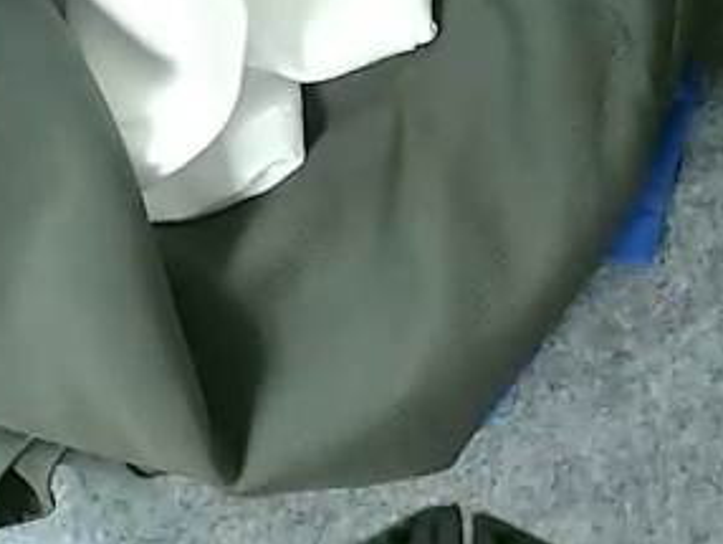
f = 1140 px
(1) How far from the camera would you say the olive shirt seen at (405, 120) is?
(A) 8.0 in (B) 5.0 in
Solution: (A) 8.0 in
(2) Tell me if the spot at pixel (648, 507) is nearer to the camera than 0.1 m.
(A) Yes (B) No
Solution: (B) No
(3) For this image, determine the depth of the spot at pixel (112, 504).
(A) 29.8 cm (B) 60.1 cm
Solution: (A) 29.8 cm
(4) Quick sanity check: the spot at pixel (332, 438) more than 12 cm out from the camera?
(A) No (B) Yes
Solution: (B) Yes
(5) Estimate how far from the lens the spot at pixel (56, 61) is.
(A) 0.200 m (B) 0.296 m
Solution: (A) 0.200 m
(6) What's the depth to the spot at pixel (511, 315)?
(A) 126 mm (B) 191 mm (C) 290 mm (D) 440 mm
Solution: (B) 191 mm
